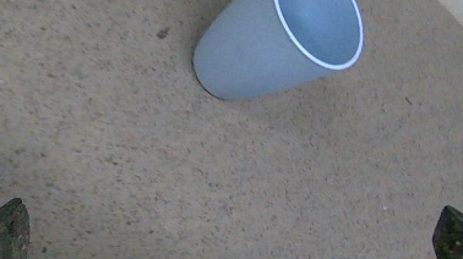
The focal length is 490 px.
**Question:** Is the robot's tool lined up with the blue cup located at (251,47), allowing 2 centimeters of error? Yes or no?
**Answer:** no

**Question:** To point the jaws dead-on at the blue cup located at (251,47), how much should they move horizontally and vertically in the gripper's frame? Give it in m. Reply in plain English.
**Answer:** To line the gripper up with the blue cup located at (251,47) in its own frame, it should move 0.032 meters right and 0.038 meters down.

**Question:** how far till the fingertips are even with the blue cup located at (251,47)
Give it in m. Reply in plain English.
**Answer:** Projected onto the approach axis, the distance from the fingertips to the blue cup located at (251,47) comes to 0.205 meters.

